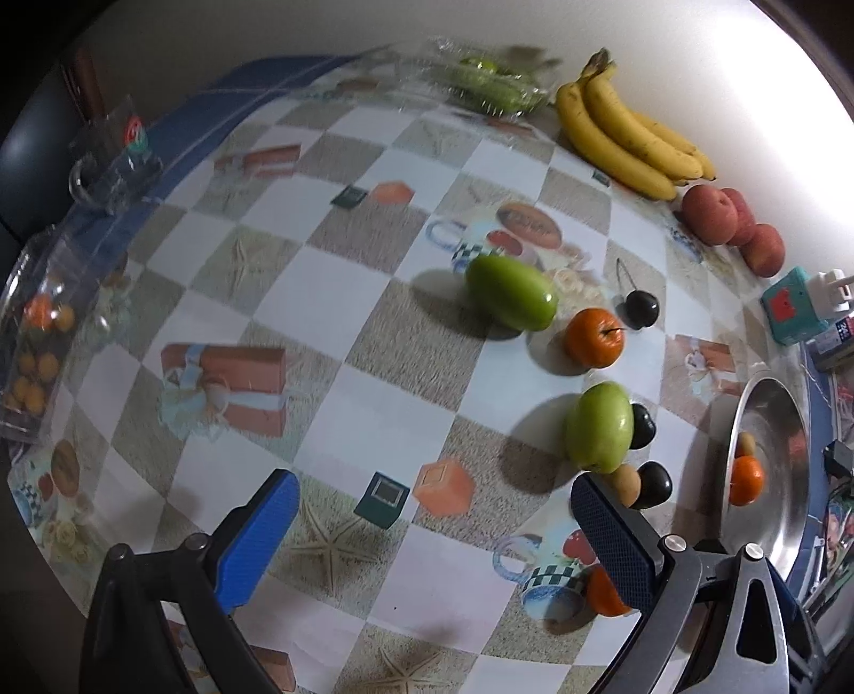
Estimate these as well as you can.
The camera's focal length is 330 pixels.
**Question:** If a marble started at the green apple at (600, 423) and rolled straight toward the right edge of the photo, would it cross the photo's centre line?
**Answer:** No

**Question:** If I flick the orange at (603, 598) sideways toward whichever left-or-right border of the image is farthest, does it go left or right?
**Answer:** Left

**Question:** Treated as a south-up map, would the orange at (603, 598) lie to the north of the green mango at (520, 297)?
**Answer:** Yes

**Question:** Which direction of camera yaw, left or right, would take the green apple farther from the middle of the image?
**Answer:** Left

